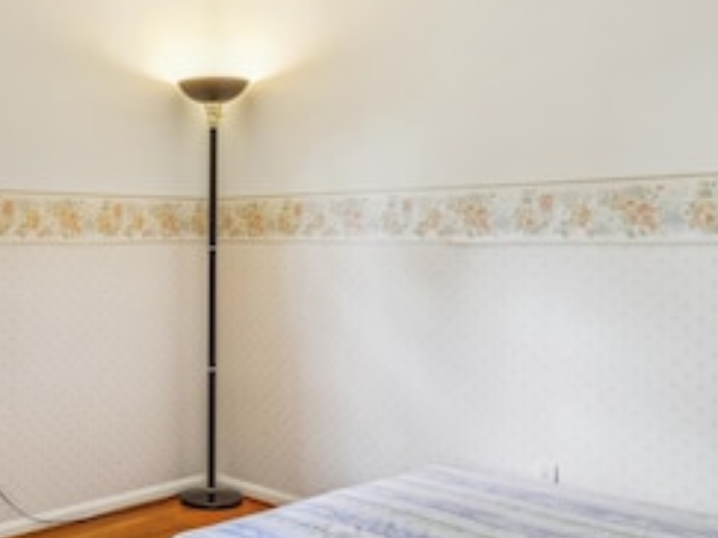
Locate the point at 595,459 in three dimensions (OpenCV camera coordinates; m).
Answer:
(0.76, 0.65, 3.17)

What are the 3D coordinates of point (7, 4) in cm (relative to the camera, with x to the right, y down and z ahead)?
(-144, -109, 326)

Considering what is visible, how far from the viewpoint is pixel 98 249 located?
3.67 metres

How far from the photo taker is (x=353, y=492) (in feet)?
9.22

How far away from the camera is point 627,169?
3.09m

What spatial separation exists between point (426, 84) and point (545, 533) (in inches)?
70.2

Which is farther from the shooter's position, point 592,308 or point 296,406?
point 296,406

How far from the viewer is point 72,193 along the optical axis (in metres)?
3.54

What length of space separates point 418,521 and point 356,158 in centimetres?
168

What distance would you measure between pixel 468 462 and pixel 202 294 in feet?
5.00

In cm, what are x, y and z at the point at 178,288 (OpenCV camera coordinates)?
(-89, 9, 407)

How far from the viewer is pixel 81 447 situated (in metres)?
3.61

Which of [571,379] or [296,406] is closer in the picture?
[571,379]

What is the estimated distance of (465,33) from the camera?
11.2 ft

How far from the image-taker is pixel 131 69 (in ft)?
12.5

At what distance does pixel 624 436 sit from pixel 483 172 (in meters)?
1.04

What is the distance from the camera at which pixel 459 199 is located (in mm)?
3435

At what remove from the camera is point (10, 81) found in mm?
3285

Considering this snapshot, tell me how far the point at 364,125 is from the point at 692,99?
1.23 m

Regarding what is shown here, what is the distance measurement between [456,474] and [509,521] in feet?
1.62
